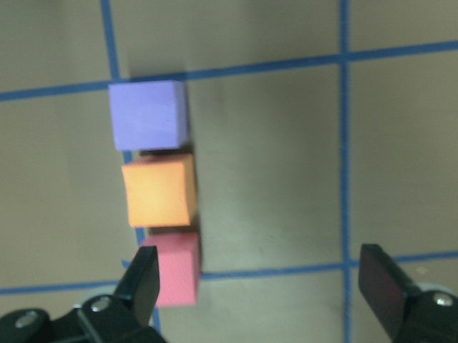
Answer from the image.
1. In a vertically flipped version of this photo, is the purple block at pixel (x=148, y=110) on the right or left?
Left
2. If the photo is trimmed a little at a time from the top, which of the purple block at pixel (x=148, y=110) or the orange block at pixel (x=159, y=181) gets cut off first?
The purple block
